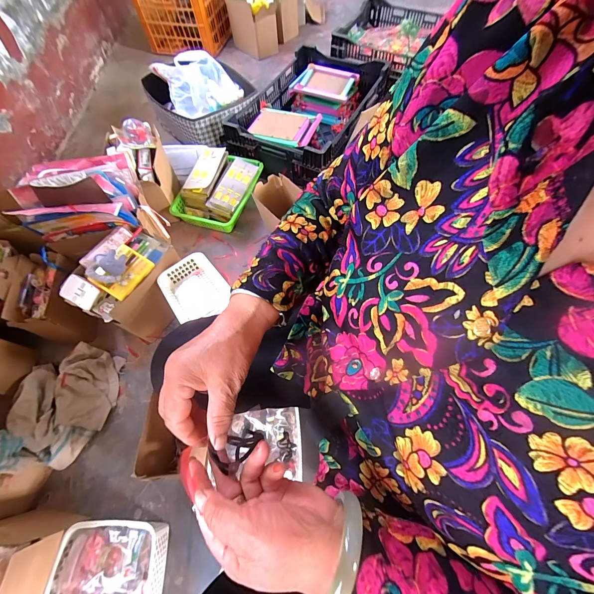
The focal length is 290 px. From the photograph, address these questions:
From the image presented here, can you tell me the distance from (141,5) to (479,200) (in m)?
2.427

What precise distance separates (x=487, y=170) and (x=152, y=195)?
1006 millimetres

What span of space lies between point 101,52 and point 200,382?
2.476 m

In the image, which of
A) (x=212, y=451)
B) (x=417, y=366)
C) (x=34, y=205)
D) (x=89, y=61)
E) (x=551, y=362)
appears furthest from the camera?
(x=89, y=61)

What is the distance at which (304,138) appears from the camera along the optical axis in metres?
1.008

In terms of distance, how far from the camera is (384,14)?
1.345 m

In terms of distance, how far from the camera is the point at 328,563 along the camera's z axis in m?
0.190

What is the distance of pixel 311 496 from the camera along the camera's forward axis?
0.772ft

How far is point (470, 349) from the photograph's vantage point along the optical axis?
0.541ft

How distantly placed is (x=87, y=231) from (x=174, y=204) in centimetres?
32.7

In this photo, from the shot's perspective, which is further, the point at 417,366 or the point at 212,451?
the point at 212,451

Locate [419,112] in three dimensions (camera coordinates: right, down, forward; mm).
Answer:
(79, -118, 184)

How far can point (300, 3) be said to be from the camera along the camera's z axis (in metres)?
1.695

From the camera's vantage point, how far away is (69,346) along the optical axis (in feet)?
2.940

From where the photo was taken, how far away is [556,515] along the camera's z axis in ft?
0.466

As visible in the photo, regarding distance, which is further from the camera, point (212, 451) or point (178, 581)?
point (178, 581)

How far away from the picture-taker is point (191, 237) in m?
1.055

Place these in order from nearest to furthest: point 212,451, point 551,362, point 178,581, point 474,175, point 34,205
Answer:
point 551,362 < point 474,175 < point 212,451 < point 178,581 < point 34,205

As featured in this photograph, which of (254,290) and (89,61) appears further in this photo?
(89,61)

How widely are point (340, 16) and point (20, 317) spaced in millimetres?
2389

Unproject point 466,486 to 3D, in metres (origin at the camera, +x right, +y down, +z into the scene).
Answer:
(0.102, 0.115, 0.174)

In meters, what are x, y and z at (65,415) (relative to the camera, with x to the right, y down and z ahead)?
(-0.583, 0.299, 0.724)

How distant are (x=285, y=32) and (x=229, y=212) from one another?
1.419m
